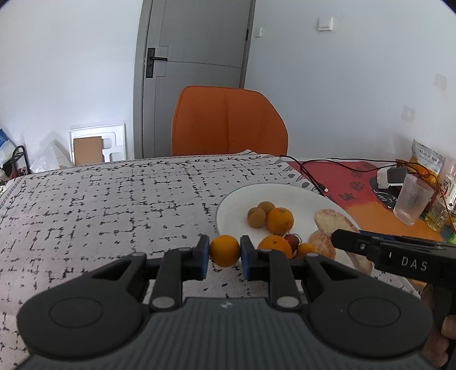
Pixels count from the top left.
### I need to know whether the brown fruit near (255,215) is narrow enough for fingers that open to 0.01 m. Is it?
No

### Seen from the camera, does the large orange near (273,242) have to move closer or farther to get over to the white plate near (303,202)?
Farther

